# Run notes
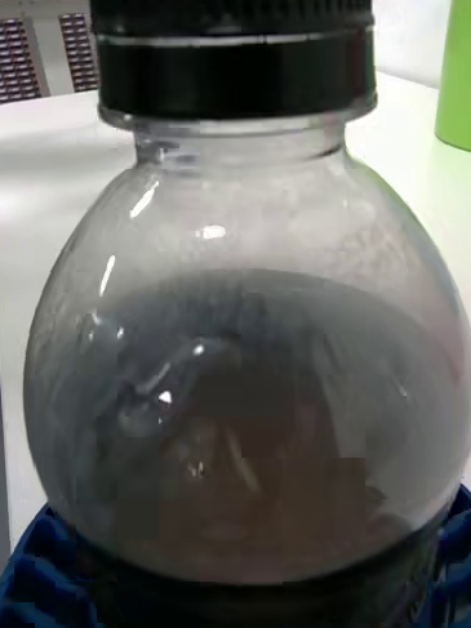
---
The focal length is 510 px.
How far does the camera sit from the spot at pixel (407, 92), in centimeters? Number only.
69
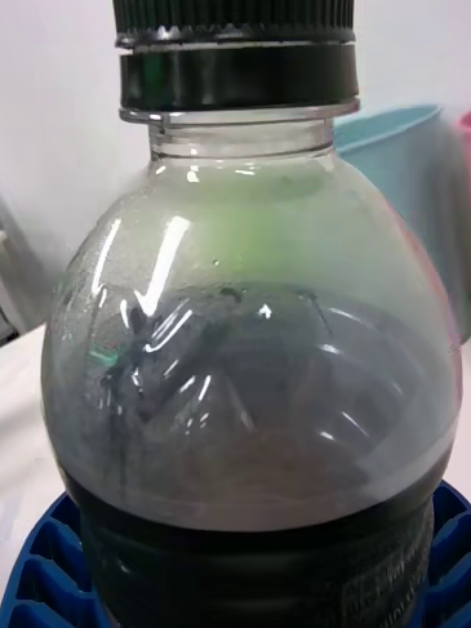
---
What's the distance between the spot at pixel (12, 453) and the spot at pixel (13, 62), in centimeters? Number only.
101
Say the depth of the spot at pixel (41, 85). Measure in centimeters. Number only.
115
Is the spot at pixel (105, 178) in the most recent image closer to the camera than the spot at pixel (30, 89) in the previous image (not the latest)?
Yes.
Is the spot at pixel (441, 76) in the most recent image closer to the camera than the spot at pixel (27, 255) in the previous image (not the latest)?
No.
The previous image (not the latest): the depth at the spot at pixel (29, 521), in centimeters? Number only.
20
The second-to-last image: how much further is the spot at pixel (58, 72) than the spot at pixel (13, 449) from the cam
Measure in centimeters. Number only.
129
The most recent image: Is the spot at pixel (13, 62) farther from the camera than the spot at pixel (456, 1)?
Yes.
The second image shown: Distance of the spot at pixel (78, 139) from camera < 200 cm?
Yes.
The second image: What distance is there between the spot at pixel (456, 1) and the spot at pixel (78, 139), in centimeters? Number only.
92
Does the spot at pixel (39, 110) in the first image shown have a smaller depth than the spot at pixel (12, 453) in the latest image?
No.
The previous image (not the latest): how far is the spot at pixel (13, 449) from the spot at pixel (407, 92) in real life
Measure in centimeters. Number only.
69
